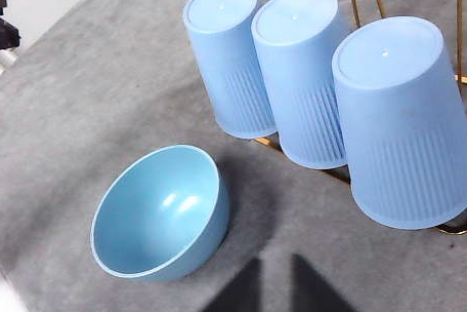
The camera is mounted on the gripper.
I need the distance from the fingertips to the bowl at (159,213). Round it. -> The bowl at (159,213) is 32 centimeters away.
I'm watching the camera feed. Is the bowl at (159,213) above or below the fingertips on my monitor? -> The bowl at (159,213) appears above the fingertips in the photo.
